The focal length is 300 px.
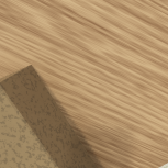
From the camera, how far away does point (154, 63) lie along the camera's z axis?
0.550 feet

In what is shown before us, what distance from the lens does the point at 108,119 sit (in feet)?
0.62

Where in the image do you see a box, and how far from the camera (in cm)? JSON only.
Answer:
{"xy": [1, 148], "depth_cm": 17.3}

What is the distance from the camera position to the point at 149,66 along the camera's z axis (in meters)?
0.17

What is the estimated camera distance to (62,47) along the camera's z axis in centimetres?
18.2

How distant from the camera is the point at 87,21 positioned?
0.565 feet
